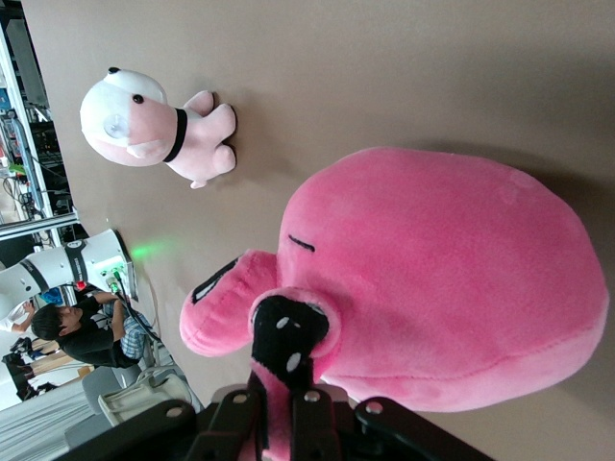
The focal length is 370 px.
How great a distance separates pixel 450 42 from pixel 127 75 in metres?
0.343

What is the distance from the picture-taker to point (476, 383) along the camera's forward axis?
0.165m

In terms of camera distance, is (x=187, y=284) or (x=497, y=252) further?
(x=187, y=284)

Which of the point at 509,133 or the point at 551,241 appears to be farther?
the point at 509,133

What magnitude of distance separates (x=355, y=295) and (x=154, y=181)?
74.1 cm

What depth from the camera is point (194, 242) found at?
0.727 metres

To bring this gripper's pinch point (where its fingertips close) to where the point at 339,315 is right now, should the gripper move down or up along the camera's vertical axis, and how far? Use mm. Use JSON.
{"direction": "up", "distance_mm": 26}

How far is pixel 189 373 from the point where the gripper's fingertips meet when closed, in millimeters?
951

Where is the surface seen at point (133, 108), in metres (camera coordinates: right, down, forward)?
(-0.197, -0.138, 0.411)

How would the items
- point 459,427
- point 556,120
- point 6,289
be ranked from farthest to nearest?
point 6,289
point 459,427
point 556,120

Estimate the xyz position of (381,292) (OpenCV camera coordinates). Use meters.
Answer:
(0.031, 0.026, 0.163)

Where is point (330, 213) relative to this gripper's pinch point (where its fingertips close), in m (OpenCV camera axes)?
(0.020, -0.069, 0.014)

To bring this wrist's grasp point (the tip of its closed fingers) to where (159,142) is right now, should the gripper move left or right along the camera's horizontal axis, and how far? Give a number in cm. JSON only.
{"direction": "left", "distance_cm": 16.6}

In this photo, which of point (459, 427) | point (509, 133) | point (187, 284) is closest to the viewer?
point (509, 133)

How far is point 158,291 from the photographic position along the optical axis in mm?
1013

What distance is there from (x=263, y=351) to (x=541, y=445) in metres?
0.299

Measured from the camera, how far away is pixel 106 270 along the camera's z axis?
3.624 feet

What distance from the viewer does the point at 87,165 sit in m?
1.234

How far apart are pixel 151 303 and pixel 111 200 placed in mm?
336

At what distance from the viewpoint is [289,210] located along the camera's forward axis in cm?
19.3

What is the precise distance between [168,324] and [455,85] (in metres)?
0.972

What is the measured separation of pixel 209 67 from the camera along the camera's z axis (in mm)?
513

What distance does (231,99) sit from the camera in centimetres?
49.5

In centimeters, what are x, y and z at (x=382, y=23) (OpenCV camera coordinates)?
(6.0, -17.1, 30.3)

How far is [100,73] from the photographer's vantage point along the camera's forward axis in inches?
34.38

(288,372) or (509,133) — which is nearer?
(288,372)

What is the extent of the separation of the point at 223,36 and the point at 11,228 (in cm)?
156.7
